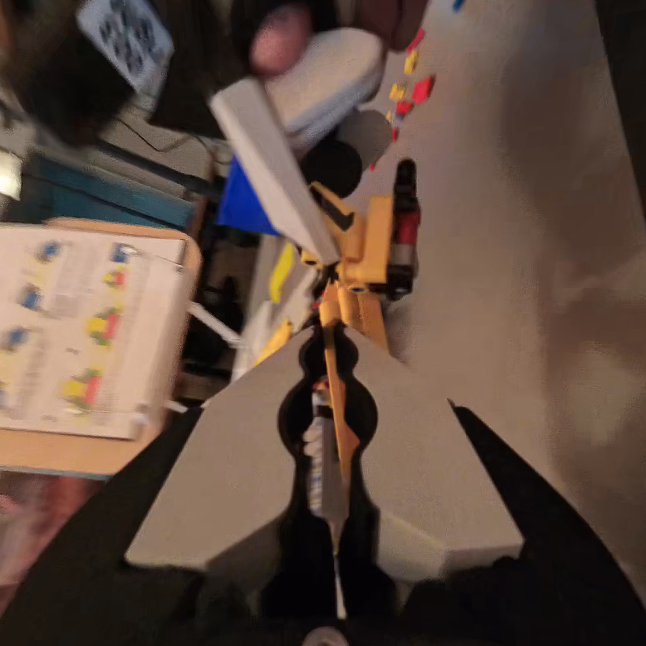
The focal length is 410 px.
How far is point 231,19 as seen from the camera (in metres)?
0.15

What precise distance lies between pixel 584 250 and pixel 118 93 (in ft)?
0.73

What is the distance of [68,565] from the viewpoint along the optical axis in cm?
6.0

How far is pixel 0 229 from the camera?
610 millimetres

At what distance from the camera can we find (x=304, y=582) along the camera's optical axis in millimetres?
152

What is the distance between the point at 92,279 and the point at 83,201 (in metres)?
4.72

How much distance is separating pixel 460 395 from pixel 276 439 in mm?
129

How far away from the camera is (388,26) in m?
0.18

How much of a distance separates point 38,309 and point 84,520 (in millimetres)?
586

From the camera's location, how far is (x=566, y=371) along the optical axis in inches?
5.62

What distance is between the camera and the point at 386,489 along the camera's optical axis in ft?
0.24

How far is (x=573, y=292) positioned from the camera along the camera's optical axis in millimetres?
150

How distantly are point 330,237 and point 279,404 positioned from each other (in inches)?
2.71

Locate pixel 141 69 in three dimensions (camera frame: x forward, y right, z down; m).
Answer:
(0.220, -0.088, -0.122)

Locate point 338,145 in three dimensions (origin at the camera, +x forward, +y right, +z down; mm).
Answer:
(182, 7, -73)

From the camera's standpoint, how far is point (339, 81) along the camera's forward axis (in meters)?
0.15

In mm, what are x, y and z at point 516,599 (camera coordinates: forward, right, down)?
(54, 28, 40)

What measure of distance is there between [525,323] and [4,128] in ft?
17.56
